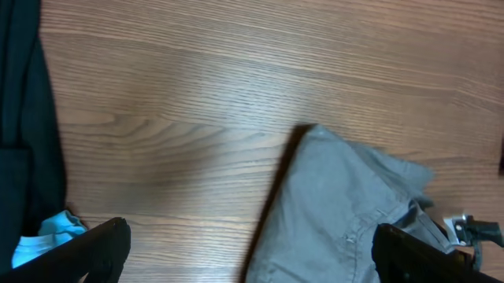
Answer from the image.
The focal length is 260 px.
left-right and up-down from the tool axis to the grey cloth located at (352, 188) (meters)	0.144 right and 0.149 down
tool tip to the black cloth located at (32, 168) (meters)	0.296
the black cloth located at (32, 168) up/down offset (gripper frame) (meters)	0.073 down
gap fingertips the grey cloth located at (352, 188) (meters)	0.310
